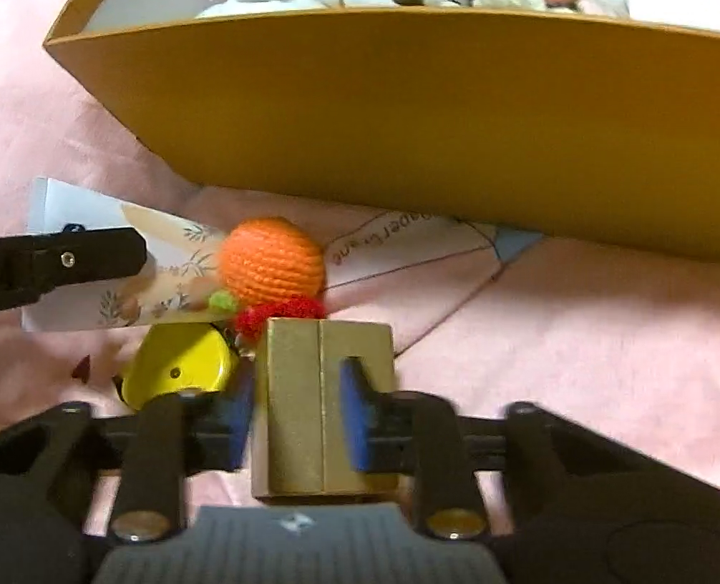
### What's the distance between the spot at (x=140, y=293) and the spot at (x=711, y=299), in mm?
approximately 218 millimetres

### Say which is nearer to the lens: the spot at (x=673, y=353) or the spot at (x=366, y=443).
the spot at (x=366, y=443)

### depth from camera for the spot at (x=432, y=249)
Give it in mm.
approximately 214 millimetres

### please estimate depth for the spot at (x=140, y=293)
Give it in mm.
approximately 193 millimetres

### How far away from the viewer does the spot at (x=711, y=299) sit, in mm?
approximately 171 millimetres

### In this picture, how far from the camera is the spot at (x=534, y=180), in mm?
approximately 173 millimetres

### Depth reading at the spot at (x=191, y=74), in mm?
approximately 168 millimetres

